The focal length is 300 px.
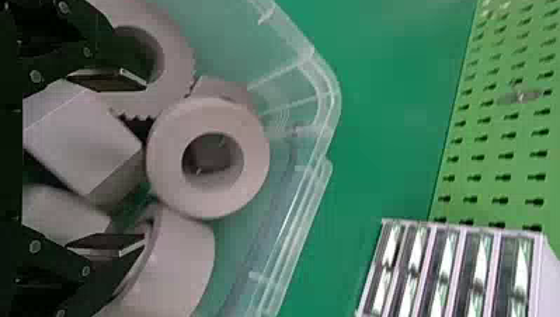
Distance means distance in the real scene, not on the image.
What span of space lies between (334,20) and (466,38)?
22.08 inches

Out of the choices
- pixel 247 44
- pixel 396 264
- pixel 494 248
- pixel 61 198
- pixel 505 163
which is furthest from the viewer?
pixel 505 163

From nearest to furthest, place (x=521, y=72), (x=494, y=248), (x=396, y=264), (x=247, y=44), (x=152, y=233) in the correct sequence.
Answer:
(x=152, y=233)
(x=247, y=44)
(x=494, y=248)
(x=396, y=264)
(x=521, y=72)

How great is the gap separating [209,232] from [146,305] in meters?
0.070

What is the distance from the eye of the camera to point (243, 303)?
21.4cm

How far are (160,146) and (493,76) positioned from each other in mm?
809

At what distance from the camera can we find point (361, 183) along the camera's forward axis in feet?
1.695

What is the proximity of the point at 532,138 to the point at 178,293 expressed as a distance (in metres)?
0.689

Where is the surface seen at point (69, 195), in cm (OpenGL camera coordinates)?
(-14.1, -2.5, -19.8)

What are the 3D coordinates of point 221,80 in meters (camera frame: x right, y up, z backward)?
(-0.059, 0.078, -0.303)

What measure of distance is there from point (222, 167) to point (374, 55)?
417 mm

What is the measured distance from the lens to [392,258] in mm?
478

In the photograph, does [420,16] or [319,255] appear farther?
[420,16]

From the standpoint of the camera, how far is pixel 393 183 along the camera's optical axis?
575 mm

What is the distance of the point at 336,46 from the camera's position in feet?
1.641

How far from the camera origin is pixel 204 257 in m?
0.225

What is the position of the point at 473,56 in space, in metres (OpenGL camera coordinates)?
(0.515, 0.271, -0.807)

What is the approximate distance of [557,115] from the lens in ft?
1.895

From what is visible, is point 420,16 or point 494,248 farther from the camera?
point 420,16

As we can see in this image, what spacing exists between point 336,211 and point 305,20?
29.6 cm

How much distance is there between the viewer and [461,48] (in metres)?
0.821

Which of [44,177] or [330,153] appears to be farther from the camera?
[330,153]

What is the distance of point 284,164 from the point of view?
277mm
